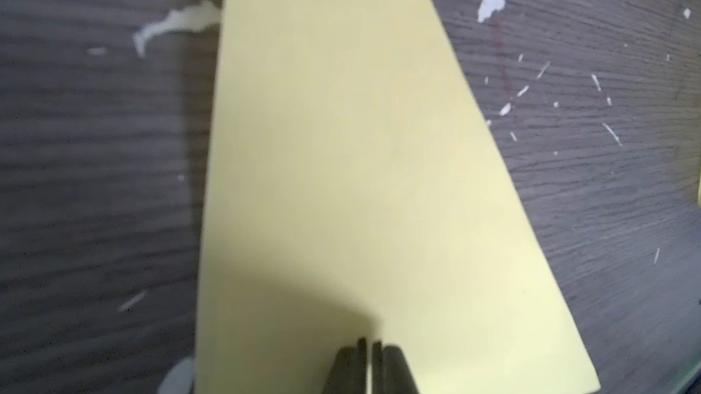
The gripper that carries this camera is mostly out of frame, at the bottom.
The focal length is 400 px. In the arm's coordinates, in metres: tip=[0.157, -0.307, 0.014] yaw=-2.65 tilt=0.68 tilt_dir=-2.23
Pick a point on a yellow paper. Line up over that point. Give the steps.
Yellow paper: pixel (369, 232)
Going straight down, the gripper lands at: (353, 371)
Error right in the picture ≈ 0.004 m
Error up in the picture ≈ 0.033 m
Picture right, in the arm's axes = (cos(yaw), sin(yaw)) = (cos(-2.65), sin(-2.65)) = (-0.882, -0.472)
Picture up, in the arm's axes = (-sin(yaw), cos(yaw)) = (0.472, -0.882)
Move = error right × picture right + error up × picture up = 0.004 × (-0.882, -0.472) + 0.033 × (0.472, -0.882) = (0.012, -0.031) m
New position = tip + move = (0.157, -0.307) + (0.012, -0.031) = (0.169, -0.338) m
Distance to move = √(0.012² + (-0.031)²) = 0.033 m
Lined up before moving (within 0.02 m)? 0.033 ≥ 0.02, so no
